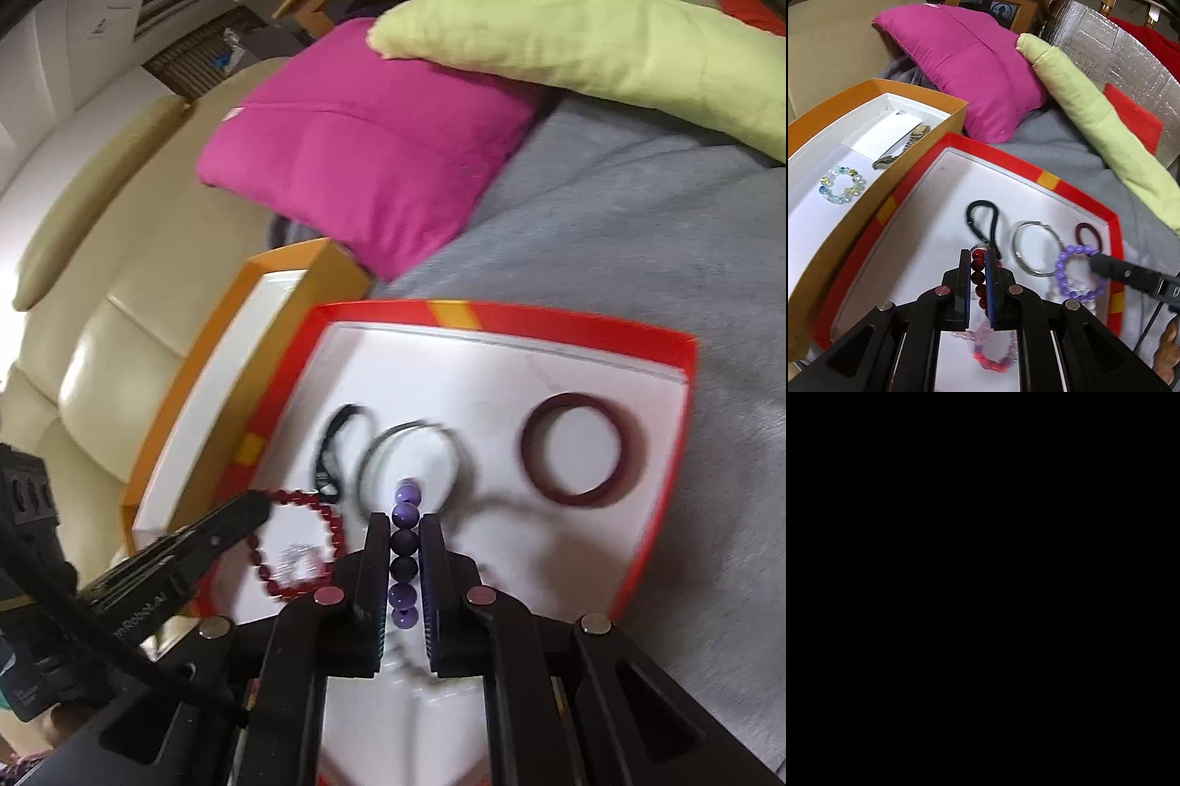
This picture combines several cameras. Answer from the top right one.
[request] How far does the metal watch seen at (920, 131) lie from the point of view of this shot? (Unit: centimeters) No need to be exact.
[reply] 25 cm or so.
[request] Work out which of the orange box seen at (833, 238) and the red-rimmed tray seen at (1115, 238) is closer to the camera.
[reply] Should be the orange box.
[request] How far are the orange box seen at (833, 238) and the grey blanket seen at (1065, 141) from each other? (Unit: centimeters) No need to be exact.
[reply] Approximately 43 cm.
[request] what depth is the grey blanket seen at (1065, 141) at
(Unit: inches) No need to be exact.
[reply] Estimated at 15 in.
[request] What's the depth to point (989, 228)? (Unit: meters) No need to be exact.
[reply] 0.18 m.
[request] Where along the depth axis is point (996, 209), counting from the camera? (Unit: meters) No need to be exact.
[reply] The camera is 0.20 m from point (996, 209).
